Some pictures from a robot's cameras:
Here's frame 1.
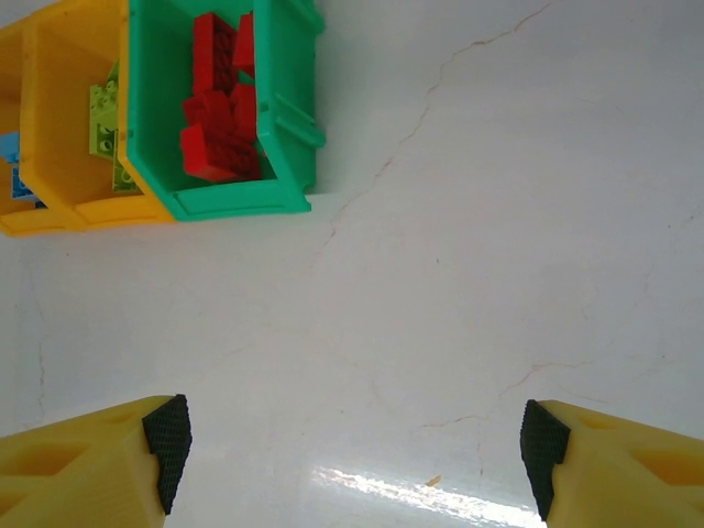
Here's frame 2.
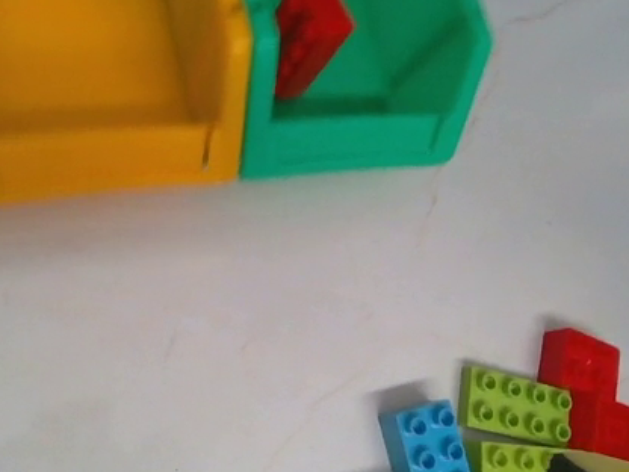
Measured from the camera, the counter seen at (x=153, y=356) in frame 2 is 269 millimeters away.
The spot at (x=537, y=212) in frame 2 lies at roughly 379 millimeters from the camera.
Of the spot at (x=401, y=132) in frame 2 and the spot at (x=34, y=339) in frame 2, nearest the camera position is the spot at (x=34, y=339) in frame 2.
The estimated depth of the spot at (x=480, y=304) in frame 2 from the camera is 344 millimeters.
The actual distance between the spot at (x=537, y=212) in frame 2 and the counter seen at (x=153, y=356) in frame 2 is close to 248 millimeters.
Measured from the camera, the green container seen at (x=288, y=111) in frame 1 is 273 millimeters away.
